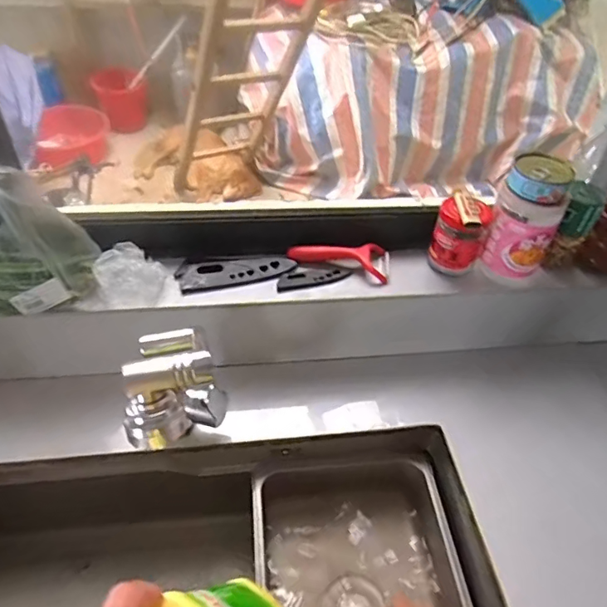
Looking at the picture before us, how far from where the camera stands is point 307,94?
8.496 ft

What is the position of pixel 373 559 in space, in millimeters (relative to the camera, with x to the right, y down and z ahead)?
(94, 342, 675)

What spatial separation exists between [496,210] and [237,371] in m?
0.424

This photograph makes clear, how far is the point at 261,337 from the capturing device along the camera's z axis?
0.721 metres

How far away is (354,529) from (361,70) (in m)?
2.370

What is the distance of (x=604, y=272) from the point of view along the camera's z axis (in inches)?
28.63

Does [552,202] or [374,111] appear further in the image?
[374,111]

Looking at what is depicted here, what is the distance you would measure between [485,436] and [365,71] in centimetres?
224.3

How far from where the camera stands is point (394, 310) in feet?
2.341

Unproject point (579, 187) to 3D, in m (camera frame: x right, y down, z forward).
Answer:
(0.365, -0.154, 0.648)

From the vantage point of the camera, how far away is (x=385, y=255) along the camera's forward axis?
2.303 ft

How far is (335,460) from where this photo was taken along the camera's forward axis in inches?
26.66

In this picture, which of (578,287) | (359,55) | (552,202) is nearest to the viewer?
(552,202)

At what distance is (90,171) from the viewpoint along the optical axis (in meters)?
1.514

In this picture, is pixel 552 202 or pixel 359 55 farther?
pixel 359 55

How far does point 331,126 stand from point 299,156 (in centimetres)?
26.9

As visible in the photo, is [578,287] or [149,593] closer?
[149,593]

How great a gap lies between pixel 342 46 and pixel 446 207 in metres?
2.089

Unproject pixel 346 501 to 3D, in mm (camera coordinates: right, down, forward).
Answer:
(64, 291, 739)

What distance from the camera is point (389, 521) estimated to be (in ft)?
2.319

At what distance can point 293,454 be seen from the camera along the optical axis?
2.191 ft

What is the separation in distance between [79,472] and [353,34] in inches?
95.28

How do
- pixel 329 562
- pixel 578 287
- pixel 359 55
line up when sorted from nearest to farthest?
pixel 329 562 → pixel 578 287 → pixel 359 55
